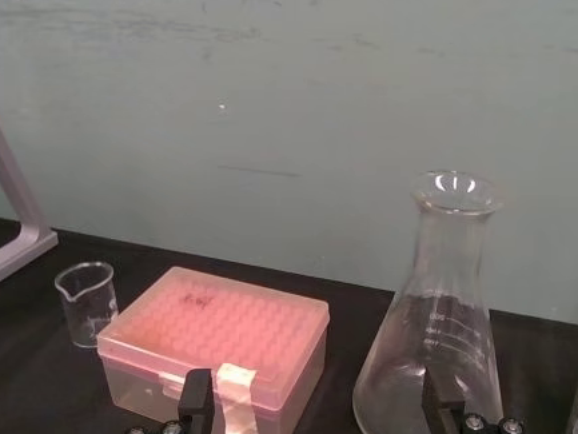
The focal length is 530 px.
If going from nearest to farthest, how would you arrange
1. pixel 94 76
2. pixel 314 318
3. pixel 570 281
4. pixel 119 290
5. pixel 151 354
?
pixel 151 354 < pixel 314 318 < pixel 119 290 < pixel 570 281 < pixel 94 76

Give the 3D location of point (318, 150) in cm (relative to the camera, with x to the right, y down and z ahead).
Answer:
(3.8, -8.7, 68.2)

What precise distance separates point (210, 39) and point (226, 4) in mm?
50

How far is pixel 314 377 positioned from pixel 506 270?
0.432 metres

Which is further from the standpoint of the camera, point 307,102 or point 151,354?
point 307,102

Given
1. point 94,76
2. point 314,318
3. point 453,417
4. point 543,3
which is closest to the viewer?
point 453,417

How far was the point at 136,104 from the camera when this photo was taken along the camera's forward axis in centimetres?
74.7

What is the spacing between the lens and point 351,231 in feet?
2.360

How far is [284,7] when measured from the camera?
2.015ft

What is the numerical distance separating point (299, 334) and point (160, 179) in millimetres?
542

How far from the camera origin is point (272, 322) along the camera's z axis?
12.28 inches

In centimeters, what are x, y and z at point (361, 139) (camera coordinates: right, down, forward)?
(9.0, -9.7, 65.5)

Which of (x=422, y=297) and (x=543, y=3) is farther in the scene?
(x=543, y=3)

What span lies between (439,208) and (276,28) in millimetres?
460

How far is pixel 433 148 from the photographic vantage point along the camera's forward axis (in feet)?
2.067

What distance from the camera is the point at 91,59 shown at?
2.424ft

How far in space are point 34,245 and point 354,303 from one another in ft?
0.955

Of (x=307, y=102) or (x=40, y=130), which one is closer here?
(x=307, y=102)

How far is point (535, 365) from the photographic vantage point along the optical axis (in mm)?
350

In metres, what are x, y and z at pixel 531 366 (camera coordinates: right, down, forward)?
(0.160, 0.099, 0.348)

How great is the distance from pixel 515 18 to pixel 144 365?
1.619ft

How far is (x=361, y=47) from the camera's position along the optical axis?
605 millimetres

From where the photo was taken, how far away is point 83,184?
85.3 centimetres
